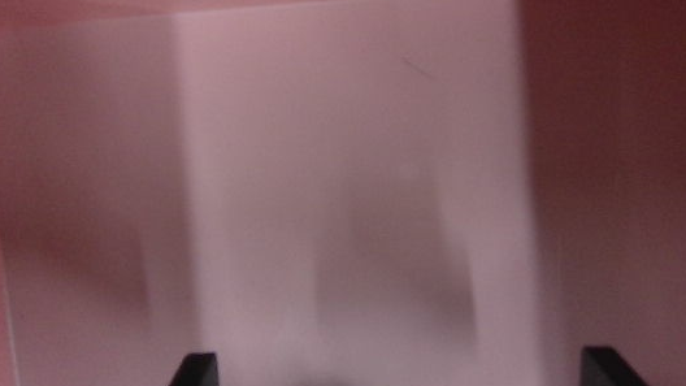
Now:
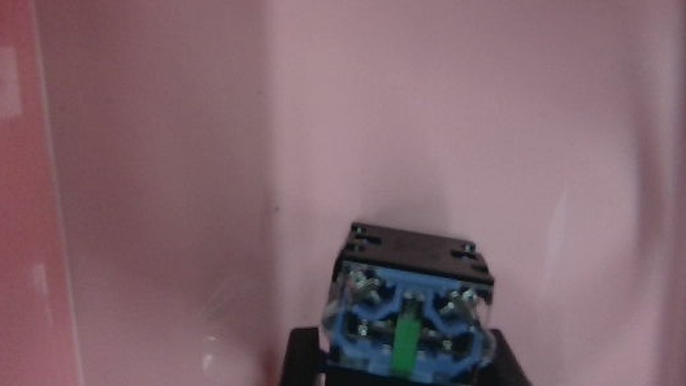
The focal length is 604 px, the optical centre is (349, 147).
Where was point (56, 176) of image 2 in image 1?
[16, 373]
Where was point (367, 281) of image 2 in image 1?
out of view
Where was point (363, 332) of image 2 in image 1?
out of view
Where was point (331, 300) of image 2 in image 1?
out of view
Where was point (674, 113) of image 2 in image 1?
[537, 292]
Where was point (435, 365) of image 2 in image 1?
out of view
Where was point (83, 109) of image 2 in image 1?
[39, 316]
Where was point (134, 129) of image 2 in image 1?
[83, 330]
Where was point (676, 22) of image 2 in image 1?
[528, 219]
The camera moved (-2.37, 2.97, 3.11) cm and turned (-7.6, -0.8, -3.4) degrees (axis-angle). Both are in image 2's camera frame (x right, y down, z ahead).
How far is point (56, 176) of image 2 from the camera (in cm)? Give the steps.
Same point in image 1: (16, 373)
Lens distortion: small
Corrected for the turn = (16, 373) rotated by (7.6, 0.8, 3.4) degrees = (29, 266)
Shift in y = 266 - 176 = 90 px
Pixels from centre = 266 - 147 = 119 px
Depth = (focal length × move down - pixels from centre × move ahead) / shift = (604 × 2.97 - 119 × 3.11) / 90 = (1793.88 - 370.09) / 90 = 1423.79 / 90 = 15.8 cm
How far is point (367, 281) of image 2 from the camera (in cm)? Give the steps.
Same point in image 1: out of view, so can't triangulate
Estimated depth ≈ 13.0 cm
